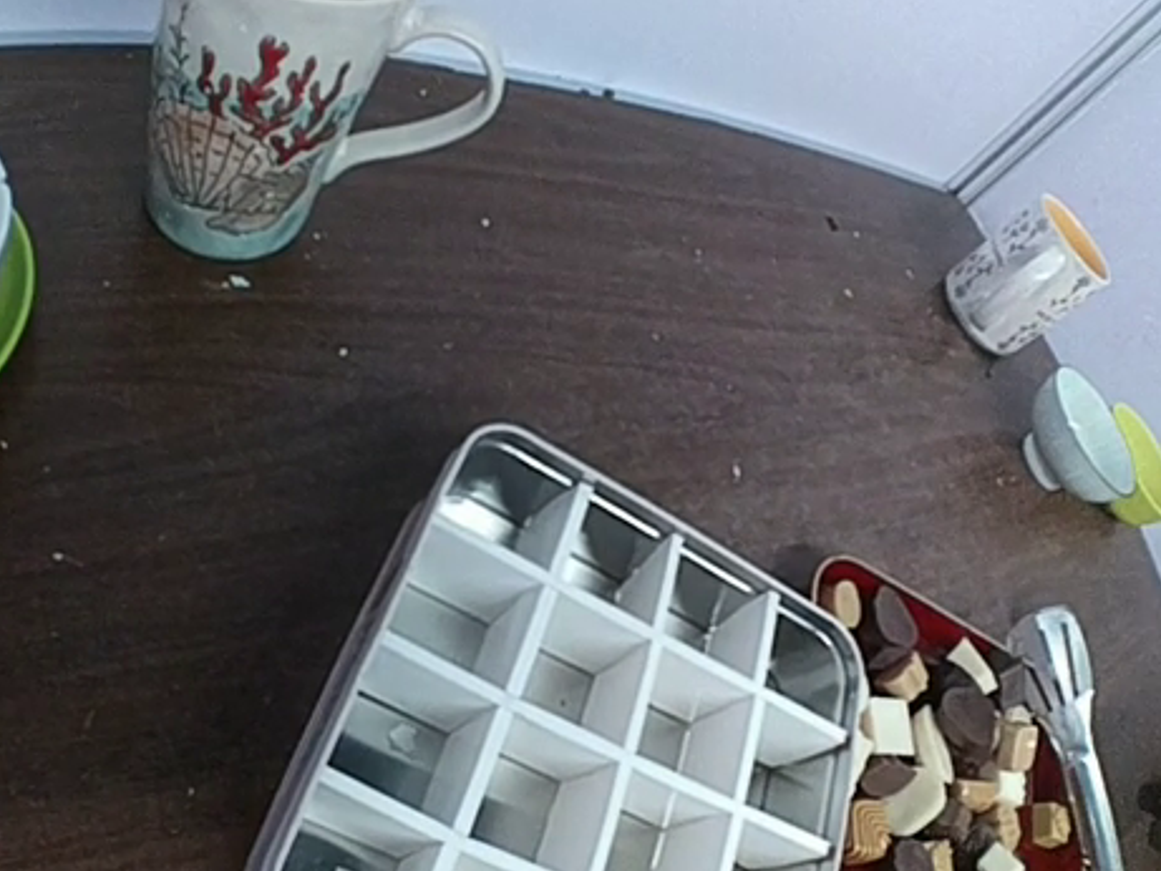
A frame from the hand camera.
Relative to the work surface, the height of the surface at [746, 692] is 5.3 cm.
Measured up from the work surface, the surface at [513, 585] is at 4.6 cm.
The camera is 27.6 cm above the work surface.
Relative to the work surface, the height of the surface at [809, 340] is 0.0 cm.
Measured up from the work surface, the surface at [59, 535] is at 0.0 cm.
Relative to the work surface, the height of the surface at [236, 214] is 3.1 cm.
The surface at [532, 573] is 5.4 cm above the work surface.
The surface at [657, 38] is 3.9 cm above the work surface.
